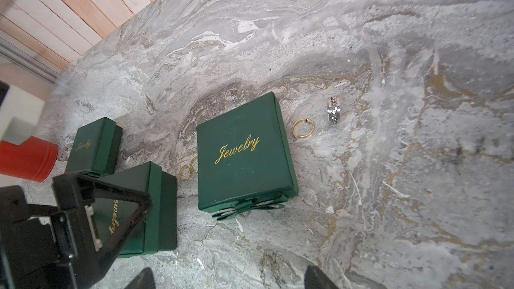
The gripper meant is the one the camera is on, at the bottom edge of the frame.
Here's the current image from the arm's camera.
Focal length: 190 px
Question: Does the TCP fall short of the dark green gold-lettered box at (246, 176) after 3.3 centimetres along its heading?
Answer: yes

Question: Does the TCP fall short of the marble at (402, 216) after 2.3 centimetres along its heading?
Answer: yes

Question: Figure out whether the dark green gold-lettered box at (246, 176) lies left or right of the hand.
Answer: right

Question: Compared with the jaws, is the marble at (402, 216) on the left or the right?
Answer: right

